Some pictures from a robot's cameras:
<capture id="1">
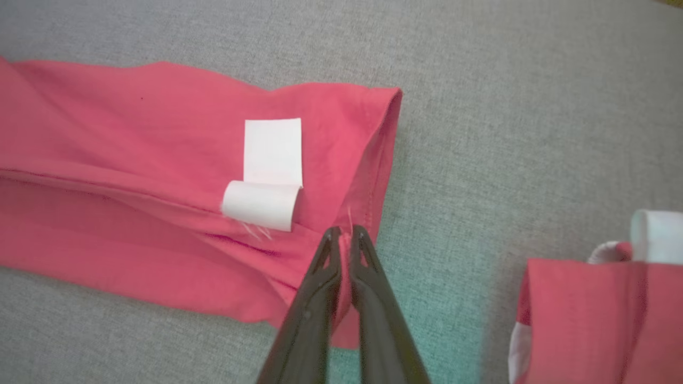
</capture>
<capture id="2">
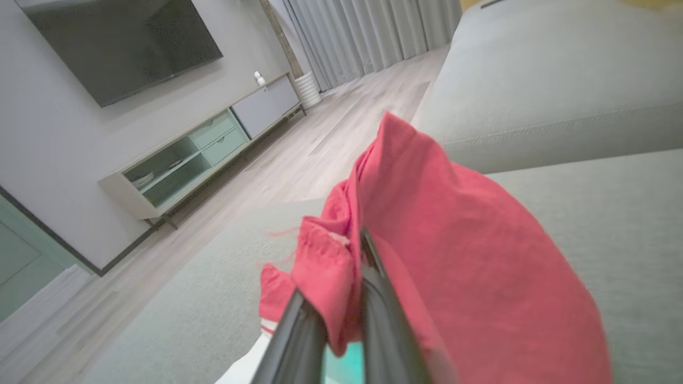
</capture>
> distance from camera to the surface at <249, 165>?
2.371 m
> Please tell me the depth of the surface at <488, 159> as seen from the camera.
0.465 m
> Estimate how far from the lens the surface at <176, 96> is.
2.209 m
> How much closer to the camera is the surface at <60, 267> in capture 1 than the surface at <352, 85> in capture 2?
3.245 m
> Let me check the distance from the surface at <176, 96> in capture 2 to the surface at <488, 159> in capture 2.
2.584 m
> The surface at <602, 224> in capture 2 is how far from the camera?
0.196 m
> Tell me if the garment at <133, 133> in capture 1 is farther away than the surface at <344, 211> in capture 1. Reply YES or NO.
YES
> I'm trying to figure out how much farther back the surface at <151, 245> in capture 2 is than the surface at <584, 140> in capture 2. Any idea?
1.398 m
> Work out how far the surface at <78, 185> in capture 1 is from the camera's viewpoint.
0.120 m
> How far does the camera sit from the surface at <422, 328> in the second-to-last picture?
0.121 m
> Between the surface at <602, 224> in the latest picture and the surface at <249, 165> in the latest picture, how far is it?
2.450 m
